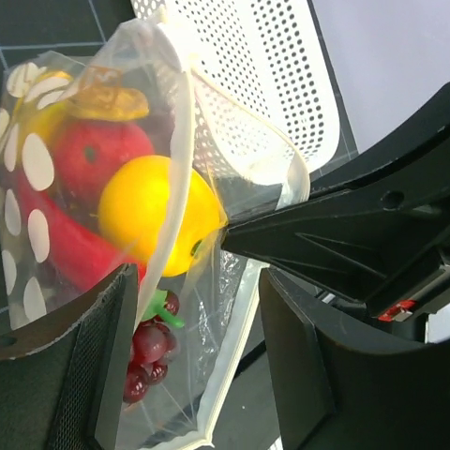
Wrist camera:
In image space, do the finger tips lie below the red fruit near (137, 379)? No.
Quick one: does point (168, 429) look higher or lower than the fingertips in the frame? Lower.
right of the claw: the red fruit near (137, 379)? No.
